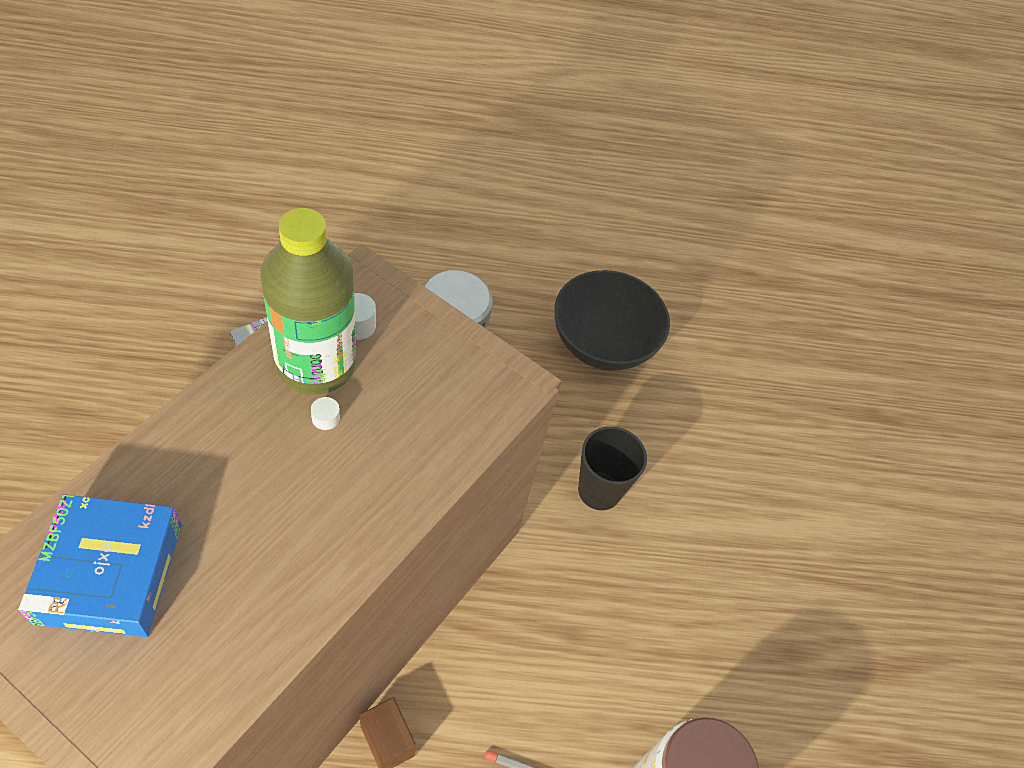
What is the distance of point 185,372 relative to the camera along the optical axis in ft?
3.41

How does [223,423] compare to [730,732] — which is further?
[730,732]

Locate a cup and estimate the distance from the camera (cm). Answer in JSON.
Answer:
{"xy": [611, 464], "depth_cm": 101.1}

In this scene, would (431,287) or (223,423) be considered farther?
(431,287)

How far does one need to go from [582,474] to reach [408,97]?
651 mm

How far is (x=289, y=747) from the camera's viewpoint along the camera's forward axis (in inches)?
27.67

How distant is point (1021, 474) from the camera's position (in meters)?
1.09

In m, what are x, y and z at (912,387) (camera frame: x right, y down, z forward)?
(0.485, 0.004, 1.144)

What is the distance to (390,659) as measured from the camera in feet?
2.69

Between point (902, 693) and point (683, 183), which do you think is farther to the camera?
point (683, 183)

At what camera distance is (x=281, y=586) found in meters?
0.64

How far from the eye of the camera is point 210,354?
3.464 feet

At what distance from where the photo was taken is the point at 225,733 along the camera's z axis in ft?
1.92

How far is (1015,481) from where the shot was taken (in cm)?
108.5

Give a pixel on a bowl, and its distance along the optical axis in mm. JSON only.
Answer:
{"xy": [611, 319], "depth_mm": 1142}

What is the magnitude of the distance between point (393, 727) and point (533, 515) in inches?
10.56

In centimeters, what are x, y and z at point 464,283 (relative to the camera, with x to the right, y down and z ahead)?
(-5.6, -11.8, 110.9)

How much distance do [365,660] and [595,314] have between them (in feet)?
1.79

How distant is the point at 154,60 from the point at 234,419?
820mm
